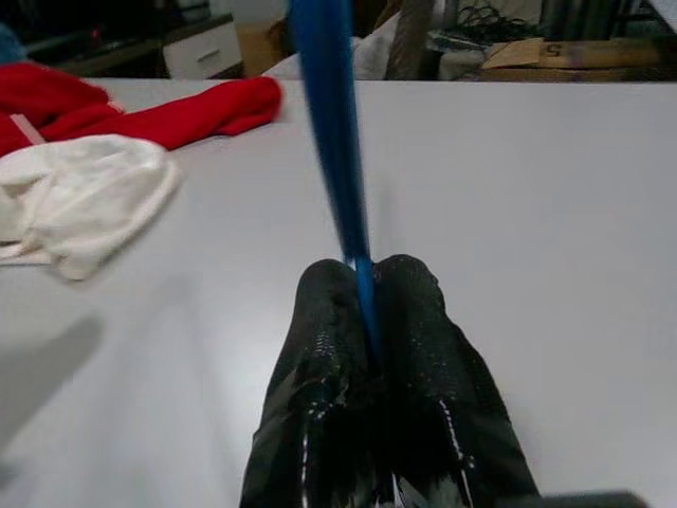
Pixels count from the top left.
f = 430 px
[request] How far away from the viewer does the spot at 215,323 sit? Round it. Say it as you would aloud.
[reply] eleven inches
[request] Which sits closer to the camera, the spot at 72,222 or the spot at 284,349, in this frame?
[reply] the spot at 284,349
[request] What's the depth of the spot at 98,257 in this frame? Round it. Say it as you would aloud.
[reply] thirteen inches
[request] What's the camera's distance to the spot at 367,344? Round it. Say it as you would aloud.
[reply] three inches
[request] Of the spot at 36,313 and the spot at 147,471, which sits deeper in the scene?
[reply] the spot at 36,313
